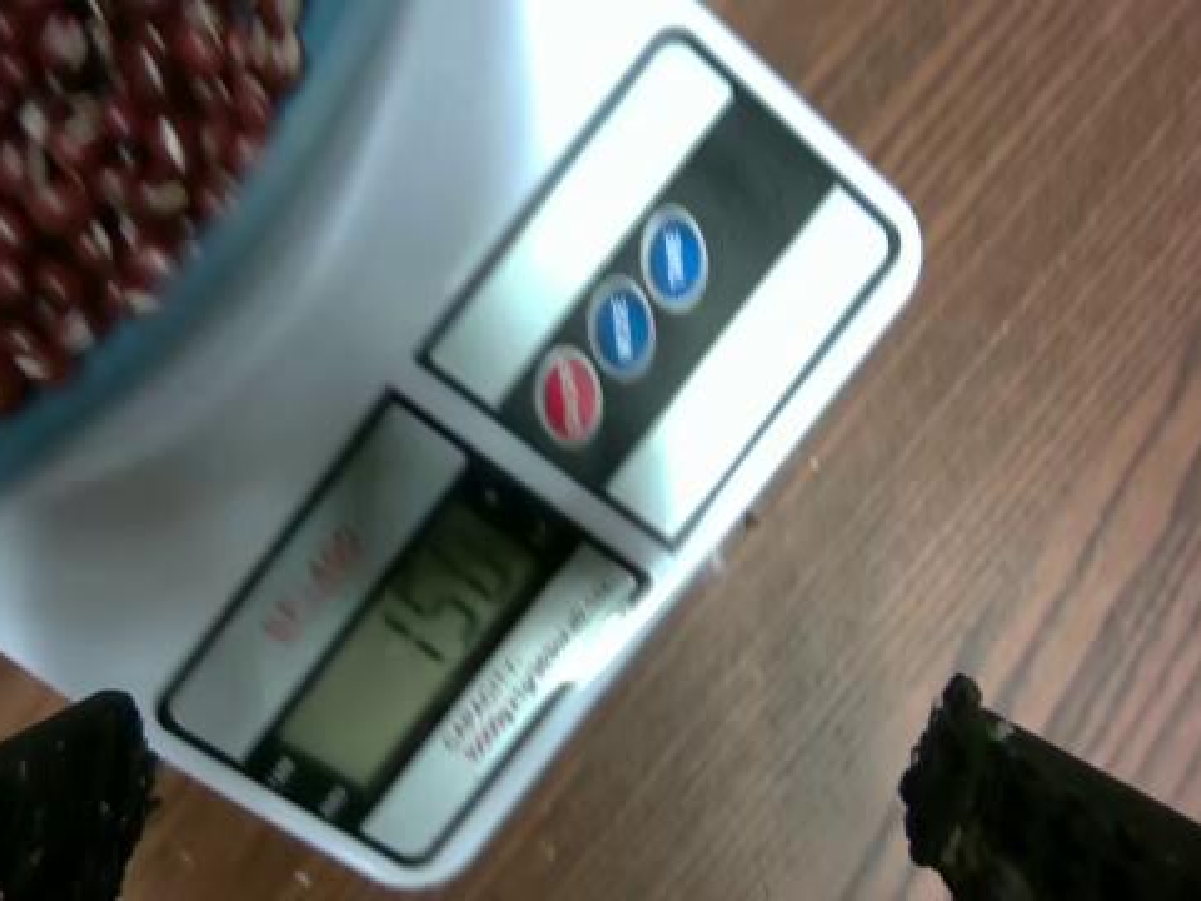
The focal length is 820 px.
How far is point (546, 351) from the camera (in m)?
0.133
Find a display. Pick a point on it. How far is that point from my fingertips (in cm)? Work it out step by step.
Where the fingertips would meet: at (541, 741), depth: about 9.5 cm
Display: at (459, 579), depth: about 13.8 cm
Forward = object depth - fingertip depth = 13.8 - 9.5 = 4.3 cm
Right of the fingertips: about -1.4 cm
Down from the fingertips: about -1.2 cm
Total distance = sqrt(forward^2 + right^2 + down^2) = sqrt(4.3^2 + (-1.4)^2 + (-1.2)^2) = 4.7 cm
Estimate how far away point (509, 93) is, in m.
0.127
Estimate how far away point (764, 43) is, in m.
0.150
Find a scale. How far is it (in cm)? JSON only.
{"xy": [364, 541], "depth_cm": 13.4}
